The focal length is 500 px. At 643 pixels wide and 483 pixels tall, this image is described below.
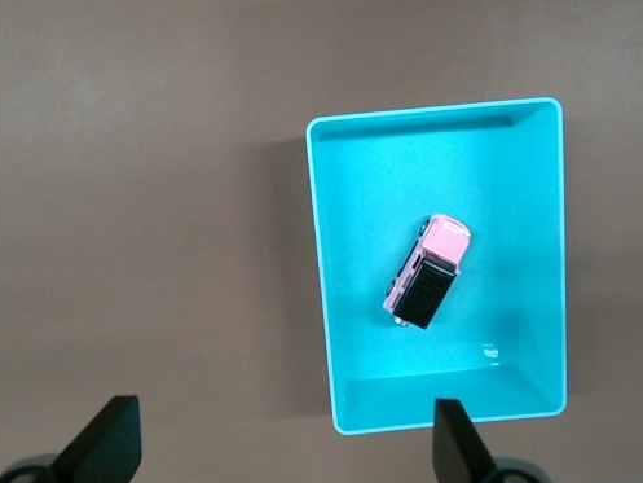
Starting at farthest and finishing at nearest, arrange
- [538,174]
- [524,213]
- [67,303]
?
[67,303] → [524,213] → [538,174]

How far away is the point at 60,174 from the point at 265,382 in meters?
0.344

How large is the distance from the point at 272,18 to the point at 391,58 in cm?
13.9

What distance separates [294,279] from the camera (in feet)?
1.951

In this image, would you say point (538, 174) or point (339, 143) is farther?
point (339, 143)

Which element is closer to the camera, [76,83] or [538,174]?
[538,174]

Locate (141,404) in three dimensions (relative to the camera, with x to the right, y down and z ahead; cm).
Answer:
(-22.1, 20.0, 62.0)

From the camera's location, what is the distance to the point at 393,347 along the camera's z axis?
609 mm

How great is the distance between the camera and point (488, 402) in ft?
1.782

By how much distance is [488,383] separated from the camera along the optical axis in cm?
57.8

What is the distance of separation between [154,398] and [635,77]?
26.81 inches

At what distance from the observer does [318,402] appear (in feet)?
2.036

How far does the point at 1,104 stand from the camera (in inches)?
22.04

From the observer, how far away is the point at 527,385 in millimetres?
568

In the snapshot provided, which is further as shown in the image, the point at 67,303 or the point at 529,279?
the point at 67,303

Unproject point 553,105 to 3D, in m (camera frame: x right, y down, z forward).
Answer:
(0.218, -0.128, 0.463)

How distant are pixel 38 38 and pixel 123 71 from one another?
0.329 feet

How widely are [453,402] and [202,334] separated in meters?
0.498

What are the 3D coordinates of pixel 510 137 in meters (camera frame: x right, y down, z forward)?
(0.215, -0.118, 0.563)

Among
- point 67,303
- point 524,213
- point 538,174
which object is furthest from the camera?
point 67,303

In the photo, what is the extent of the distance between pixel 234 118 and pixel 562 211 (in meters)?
0.358

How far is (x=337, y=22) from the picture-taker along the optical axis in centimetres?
54.6

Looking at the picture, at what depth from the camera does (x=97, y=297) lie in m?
0.597
